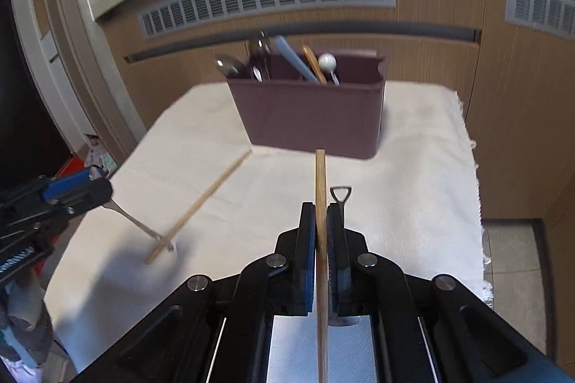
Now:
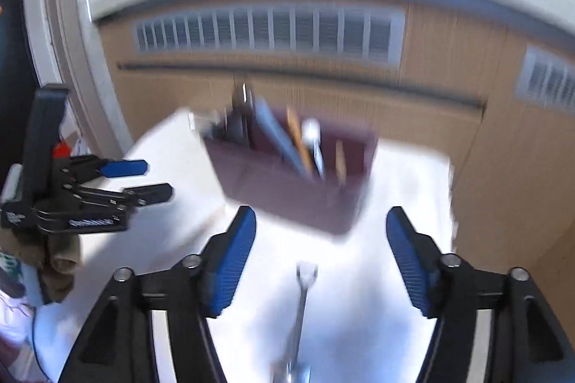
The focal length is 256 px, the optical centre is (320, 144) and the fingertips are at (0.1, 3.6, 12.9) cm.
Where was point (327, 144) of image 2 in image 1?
[342, 71]
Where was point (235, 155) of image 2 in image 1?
[260, 88]
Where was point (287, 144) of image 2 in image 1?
[307, 69]
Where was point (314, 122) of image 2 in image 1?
[328, 52]
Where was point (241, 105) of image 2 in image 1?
[258, 50]
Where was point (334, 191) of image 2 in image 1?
[358, 98]
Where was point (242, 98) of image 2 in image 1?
[257, 44]
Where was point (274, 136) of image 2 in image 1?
[294, 59]
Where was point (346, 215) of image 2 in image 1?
[371, 133]
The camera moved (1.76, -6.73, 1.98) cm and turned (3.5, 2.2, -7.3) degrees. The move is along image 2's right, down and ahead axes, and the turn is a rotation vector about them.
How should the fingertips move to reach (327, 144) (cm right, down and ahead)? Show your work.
Match in image 1: (342, 71)
Lens distortion: small
With the camera's turn undone = (342, 71) rotated by (-3.5, -2.2, 7.3) degrees = (340, 90)
Disparity in y = 90 - 144 = -54 px
Pixels from centre = 90 - 144 = -54 px
Depth = (focal length * move down - pixels from centre * move ahead) / disparity = (256 * (-6.73) - (-54) * 1.98) / (-54) = (-1722.88 - (-106.92)) / (-54) = -1615.96 / (-54) = 29.9 cm
Right of the camera = (x - centre x) * depth / focal length = (327 - 320) * 29.9 / 256 = 0.8 cm
Down from the camera = (y - centre y) * depth / focal length = (144 - 144) * 29.9 / 256 = 0.0 cm
Offset = (right, down, depth) - fingertips = (0.8, 0.0, 29.9) - (0.1, 3.6, 12.9) = (0.7, -3.6, 17.0) cm
Between the fingers? no
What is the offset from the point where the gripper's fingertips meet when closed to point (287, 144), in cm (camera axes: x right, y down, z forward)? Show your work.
Match in image 1: (307, 69)
Lens distortion: small
With the camera's turn undone = (307, 69) rotated by (-3.5, -2.2, 7.3) degrees = (306, 84)
Disparity in y = 84 - 144 = -60 px
Pixels from centre = 84 - 144 = -60 px
Depth = (focal length * move down - pixels from centre * move ahead) / disparity = (256 * (-6.73) - (-60) * 1.98) / (-60) = (-1722.88 - (-118.8)) / (-60) = -1604.08 / (-60) = 26.7 cm
Right of the camera = (x - centre x) * depth / focal length = (287 - 320) * 26.7 / 256 = -3.4 cm
Down from the camera = (y - centre y) * depth / focal length = (144 - 144) * 26.7 / 256 = 0.0 cm
Offset = (right, down, depth) - fingertips = (-3.4, 0.0, 26.7) - (0.1, 3.6, 12.9) = (-3.5, -3.6, 13.8) cm
Between the fingers? no
